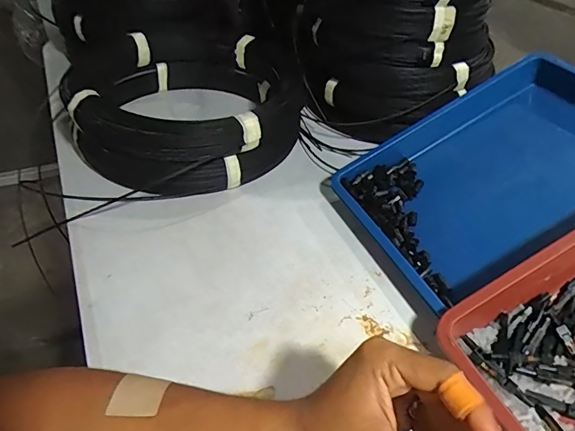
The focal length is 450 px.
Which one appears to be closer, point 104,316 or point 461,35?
point 104,316

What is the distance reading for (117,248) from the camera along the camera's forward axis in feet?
1.601

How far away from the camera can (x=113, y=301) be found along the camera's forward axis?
42.9cm

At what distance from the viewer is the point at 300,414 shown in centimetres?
26.7

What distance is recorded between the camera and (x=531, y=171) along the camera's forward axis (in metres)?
0.511

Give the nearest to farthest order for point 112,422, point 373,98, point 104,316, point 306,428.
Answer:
point 306,428, point 112,422, point 104,316, point 373,98

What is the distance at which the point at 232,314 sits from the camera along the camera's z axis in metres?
0.431

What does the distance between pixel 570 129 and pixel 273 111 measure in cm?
34.8

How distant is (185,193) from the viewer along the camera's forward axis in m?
0.549

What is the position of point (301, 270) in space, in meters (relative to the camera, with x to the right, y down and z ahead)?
(0.015, 0.059, 0.476)

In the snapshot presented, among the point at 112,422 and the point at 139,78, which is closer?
the point at 112,422

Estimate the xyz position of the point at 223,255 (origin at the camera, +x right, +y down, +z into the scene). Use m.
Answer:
(-0.069, 0.044, 0.481)

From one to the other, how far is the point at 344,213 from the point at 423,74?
233 millimetres

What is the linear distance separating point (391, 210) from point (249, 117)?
0.657 ft

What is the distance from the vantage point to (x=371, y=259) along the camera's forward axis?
49.1cm

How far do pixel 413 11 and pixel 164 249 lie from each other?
0.418 m

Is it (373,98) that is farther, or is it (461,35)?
(373,98)

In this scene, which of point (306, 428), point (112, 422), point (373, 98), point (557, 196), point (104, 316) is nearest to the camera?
point (306, 428)

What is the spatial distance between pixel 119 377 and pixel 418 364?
207 mm

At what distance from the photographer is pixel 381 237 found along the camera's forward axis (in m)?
0.502

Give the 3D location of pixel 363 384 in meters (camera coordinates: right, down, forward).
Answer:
(0.044, 0.098, 0.257)

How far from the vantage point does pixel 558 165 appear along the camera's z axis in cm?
50.3

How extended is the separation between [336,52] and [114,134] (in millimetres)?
332
